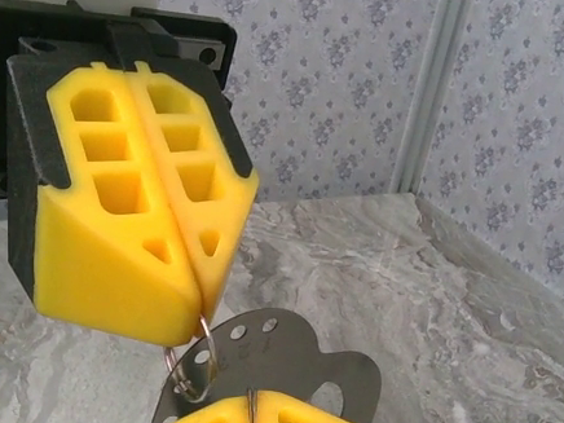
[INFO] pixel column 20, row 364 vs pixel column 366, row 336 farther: pixel column 366, row 336
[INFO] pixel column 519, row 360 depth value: 54 cm
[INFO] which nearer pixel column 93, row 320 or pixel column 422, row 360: pixel column 93, row 320
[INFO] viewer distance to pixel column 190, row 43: 16 cm
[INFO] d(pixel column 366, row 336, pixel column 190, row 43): 44 cm
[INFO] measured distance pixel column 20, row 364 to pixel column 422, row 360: 39 cm
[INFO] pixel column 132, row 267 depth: 9 cm
